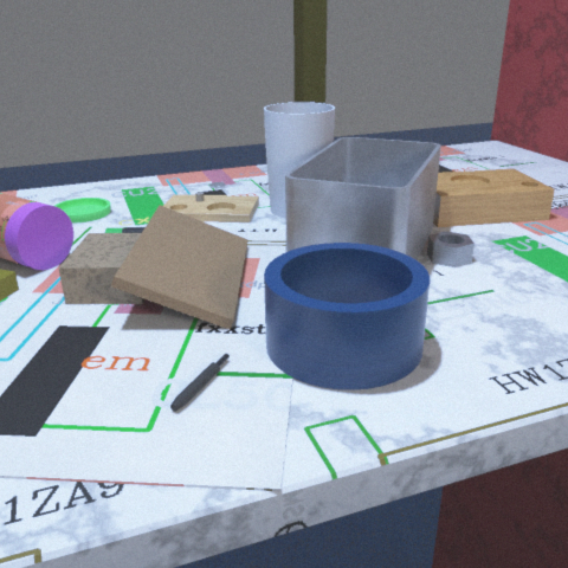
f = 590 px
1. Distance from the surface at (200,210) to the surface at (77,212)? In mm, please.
128
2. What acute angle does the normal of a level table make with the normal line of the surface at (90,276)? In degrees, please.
90
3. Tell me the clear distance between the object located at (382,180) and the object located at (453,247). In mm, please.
5
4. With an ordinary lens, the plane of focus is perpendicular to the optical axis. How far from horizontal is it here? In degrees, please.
64
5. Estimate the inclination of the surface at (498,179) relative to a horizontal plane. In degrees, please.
0
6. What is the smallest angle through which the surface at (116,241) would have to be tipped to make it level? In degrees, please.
0
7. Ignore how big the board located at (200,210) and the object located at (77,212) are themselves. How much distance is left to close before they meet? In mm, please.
53
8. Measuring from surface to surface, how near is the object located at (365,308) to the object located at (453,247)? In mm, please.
101
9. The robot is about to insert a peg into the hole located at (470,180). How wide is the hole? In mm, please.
38
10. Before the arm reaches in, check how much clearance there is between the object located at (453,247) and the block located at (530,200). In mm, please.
55
